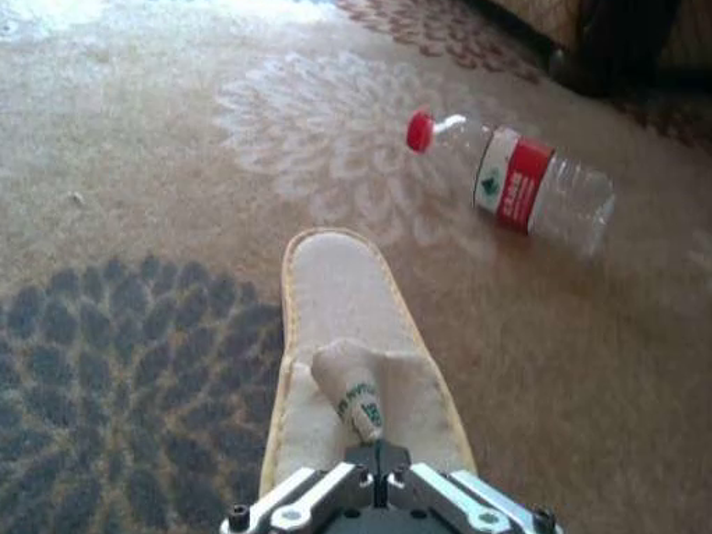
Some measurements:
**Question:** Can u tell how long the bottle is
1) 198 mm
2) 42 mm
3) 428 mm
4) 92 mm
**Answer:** 1) 198 mm

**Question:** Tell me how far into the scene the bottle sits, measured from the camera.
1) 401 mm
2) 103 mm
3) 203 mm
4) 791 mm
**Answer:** 1) 401 mm

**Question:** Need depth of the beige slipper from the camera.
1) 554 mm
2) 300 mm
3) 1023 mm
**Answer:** 2) 300 mm

